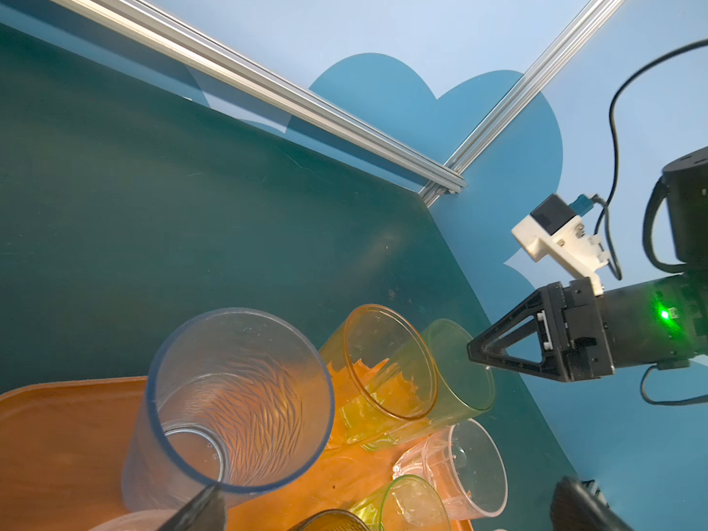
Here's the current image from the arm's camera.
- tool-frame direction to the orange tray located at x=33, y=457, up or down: Down.
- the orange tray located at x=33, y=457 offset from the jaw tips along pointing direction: 7.1 centimeters.
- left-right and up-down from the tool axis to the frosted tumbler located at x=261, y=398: Left: 7.8 centimeters and down: 5.2 centimeters.
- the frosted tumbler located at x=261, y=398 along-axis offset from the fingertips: 10.0 centimeters.
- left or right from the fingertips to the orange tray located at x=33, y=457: Left.
